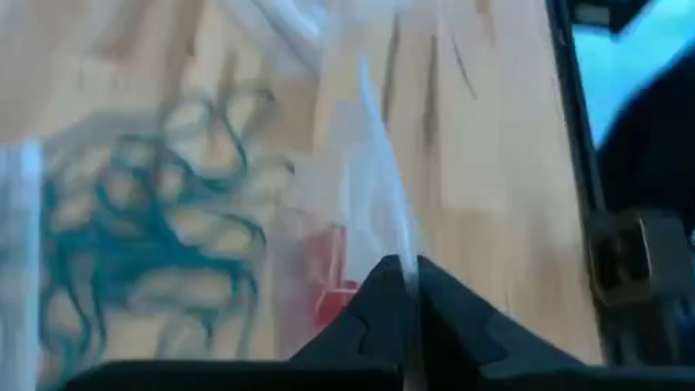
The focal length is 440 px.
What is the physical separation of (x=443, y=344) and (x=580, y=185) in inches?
11.23

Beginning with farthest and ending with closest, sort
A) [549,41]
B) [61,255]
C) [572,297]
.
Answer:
[549,41]
[572,297]
[61,255]

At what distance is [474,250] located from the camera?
278mm

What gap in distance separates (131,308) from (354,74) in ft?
0.693

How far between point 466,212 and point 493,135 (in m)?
0.066

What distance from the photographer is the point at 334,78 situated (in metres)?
0.318

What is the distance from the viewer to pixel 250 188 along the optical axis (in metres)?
0.278

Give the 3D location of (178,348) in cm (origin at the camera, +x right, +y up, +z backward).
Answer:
(-9.1, -8.3, -23.6)

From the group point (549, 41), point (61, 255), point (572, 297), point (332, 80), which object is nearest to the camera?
point (61, 255)

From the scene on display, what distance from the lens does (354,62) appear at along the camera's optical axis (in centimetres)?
32.6

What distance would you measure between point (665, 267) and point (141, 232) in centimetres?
29.5

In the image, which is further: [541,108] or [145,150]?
[541,108]

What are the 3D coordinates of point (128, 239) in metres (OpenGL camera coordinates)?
(-0.127, -0.026, -0.255)

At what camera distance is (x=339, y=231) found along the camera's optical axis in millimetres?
273

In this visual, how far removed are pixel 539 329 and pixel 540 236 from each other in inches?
2.39

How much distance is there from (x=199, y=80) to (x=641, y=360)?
1.079ft

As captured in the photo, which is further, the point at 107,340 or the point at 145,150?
the point at 145,150

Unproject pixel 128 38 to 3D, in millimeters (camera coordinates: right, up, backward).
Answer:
(-157, 113, -312)

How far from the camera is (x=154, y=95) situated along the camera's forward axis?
0.297m

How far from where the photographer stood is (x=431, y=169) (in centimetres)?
29.8

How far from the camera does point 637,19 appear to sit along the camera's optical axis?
57.6 cm

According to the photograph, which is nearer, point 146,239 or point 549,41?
point 146,239

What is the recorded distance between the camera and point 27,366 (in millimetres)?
221
